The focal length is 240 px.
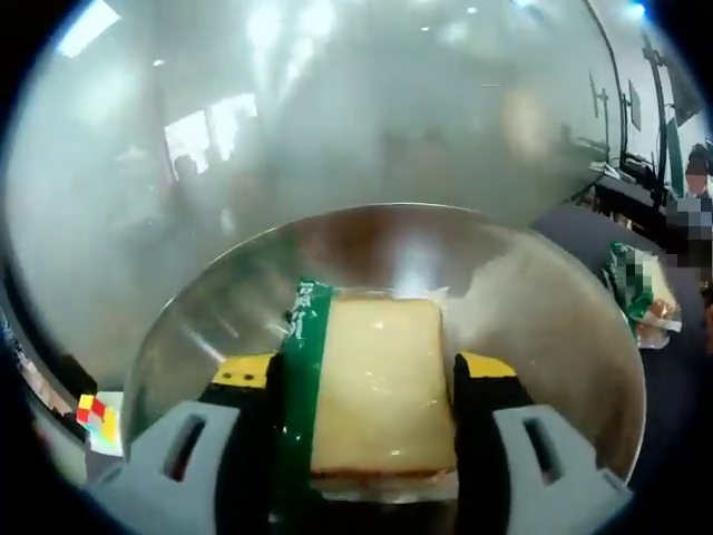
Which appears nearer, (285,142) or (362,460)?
(362,460)

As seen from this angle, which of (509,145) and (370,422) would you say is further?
(509,145)

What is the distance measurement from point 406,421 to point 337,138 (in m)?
0.221

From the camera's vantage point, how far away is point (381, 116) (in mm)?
203

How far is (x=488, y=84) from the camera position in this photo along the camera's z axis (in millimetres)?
229

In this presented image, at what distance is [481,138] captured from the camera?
0.877ft

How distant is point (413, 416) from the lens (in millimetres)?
77

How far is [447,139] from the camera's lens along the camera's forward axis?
0.246 meters

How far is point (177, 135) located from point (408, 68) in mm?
238

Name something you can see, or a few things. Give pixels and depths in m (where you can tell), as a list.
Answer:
- steel bowl (223, 301)
- frosted glass wall (368, 112)
- packaged bread slice (377, 379): 0.091 m

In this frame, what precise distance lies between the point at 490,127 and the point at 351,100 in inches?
8.45

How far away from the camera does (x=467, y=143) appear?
0.857 feet

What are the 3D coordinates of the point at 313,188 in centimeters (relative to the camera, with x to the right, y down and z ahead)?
(-4.8, -6.8, 22.1)

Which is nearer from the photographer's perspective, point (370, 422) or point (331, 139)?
point (370, 422)

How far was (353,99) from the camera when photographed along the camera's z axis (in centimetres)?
18.5

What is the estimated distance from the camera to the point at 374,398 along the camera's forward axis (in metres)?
0.085

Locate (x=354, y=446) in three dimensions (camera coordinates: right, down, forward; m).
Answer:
(-0.003, 0.075, 0.072)
